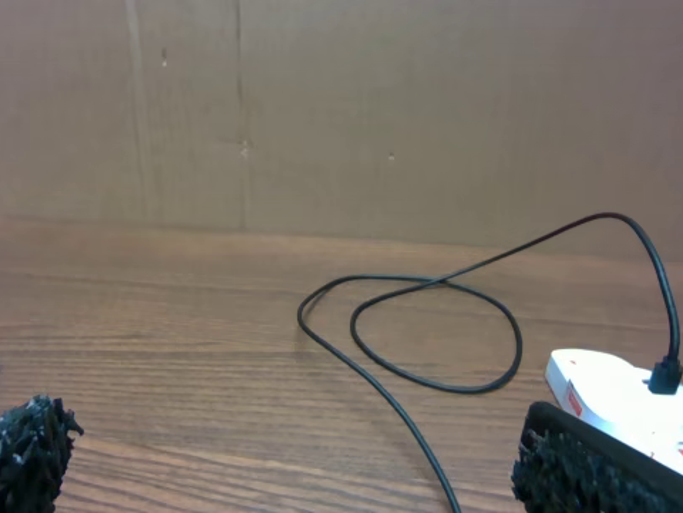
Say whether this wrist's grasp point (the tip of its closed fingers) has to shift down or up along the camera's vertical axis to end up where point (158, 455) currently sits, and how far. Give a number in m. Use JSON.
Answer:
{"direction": "down", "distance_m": 0.099}

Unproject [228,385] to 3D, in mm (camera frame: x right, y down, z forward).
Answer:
(-91, 103, 363)

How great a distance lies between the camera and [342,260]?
575 mm

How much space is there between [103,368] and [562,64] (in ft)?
1.868

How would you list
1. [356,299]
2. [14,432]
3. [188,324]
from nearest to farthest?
[14,432] < [188,324] < [356,299]

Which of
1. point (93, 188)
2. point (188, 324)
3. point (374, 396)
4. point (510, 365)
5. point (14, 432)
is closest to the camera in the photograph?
point (14, 432)

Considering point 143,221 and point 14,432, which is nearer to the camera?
point 14,432

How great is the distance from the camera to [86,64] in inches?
22.24

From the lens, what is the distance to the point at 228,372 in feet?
1.237

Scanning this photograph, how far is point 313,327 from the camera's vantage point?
44.5 cm

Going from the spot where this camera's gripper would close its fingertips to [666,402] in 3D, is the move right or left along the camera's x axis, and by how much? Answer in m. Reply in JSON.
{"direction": "right", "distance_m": 0.202}

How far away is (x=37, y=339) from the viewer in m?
0.400

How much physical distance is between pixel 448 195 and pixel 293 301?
257mm

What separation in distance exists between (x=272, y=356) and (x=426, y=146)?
1.094ft

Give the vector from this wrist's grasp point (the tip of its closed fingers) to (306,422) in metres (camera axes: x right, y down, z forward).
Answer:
(-0.017, 0.086, 0.241)

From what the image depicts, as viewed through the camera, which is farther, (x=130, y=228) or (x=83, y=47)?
(x=130, y=228)

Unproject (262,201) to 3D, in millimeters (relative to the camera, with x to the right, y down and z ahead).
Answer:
(-109, -75, 627)

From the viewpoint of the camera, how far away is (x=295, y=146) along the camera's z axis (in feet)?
1.947

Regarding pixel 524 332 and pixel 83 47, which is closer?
pixel 524 332

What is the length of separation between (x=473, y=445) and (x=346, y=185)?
0.370 meters

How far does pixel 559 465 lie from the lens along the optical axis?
0.284 ft

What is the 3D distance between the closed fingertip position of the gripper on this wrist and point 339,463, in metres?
0.234

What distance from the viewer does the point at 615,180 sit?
588 mm

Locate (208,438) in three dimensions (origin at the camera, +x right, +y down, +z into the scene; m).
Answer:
(-0.093, 0.127, 0.315)

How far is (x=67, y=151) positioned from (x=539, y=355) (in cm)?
63.5

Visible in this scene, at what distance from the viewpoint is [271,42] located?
545 millimetres

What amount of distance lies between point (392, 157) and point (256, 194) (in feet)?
0.610
